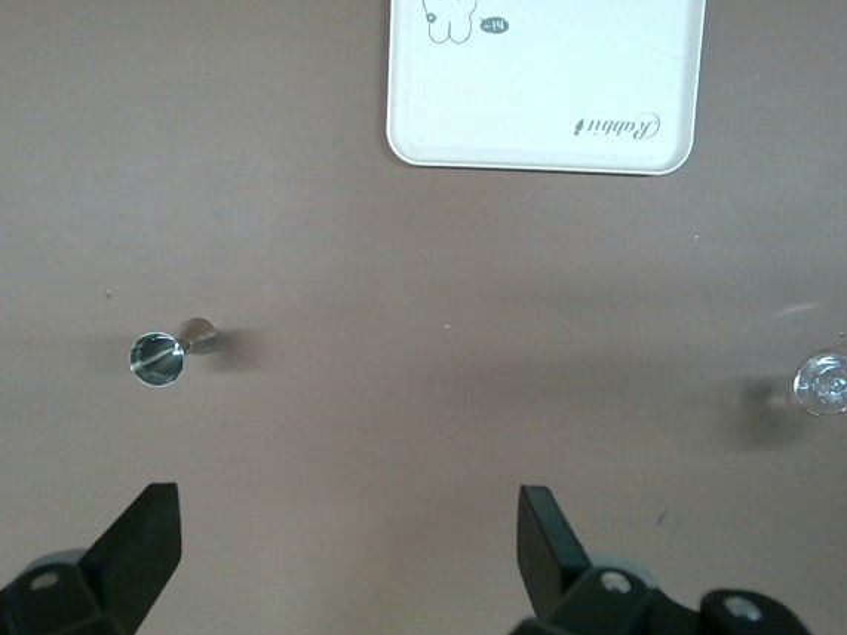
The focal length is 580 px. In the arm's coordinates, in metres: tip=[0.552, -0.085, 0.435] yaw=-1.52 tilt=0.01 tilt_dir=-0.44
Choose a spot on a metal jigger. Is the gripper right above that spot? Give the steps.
Metal jigger: pixel (157, 356)
Going straight down, the gripper lands at: (373, 330)
Error right in the image: about -0.183 m
Error up in the image: about -0.005 m
Image right, in the arm's axes = (cos(yaw), sin(yaw)) = (cos(-1.52), sin(-1.52)) = (0.051, -0.999)
Image up, in the arm's axes = (-sin(yaw), cos(yaw)) = (0.999, 0.051)
Move = error right * image right + error up * image up = -0.183 * (0.051, -0.999) + (-0.005) * (0.999, 0.051) = (-0.014, 0.183) m
Target = tip + move = (0.552, -0.085) + (-0.014, 0.183) = (0.538, 0.098) m
Length of the move = sqrt((-0.014)^2 + 0.183^2) = 0.184 m
Lined up (within 0.02 m)? 0.184 >= 0.02, so no
